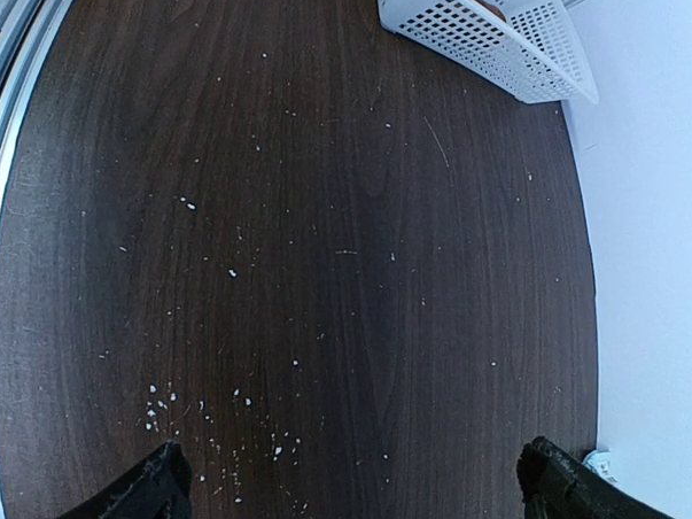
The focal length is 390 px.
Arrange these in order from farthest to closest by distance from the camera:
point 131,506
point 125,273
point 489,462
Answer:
point 489,462, point 125,273, point 131,506

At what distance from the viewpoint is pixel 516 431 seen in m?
0.367

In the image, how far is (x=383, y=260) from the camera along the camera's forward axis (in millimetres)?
308

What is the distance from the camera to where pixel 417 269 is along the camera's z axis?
12.77 inches

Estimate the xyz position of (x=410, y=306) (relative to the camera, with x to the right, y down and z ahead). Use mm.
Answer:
(52, 38, 314)

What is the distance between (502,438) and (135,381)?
0.343 metres

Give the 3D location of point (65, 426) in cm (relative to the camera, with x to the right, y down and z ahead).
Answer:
(-16.1, 9.6, 16.9)

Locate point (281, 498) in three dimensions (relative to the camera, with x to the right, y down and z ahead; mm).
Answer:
(-44, 163, 228)

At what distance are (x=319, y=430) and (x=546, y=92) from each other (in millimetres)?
479

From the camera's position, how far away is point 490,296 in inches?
14.64

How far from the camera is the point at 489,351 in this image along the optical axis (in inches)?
14.12

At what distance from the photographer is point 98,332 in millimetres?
191

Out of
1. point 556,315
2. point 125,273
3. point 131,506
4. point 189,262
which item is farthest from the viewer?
point 556,315

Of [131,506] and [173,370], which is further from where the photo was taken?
[173,370]

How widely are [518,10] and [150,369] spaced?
693mm

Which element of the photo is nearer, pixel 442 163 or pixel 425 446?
pixel 425 446

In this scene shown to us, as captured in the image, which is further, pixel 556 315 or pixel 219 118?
pixel 556 315

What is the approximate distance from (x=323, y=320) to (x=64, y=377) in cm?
17.5

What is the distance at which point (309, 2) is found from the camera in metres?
0.318

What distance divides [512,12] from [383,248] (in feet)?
1.698

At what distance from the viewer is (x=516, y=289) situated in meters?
0.400

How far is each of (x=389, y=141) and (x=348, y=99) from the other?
0.053 meters

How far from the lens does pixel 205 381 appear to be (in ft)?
0.722
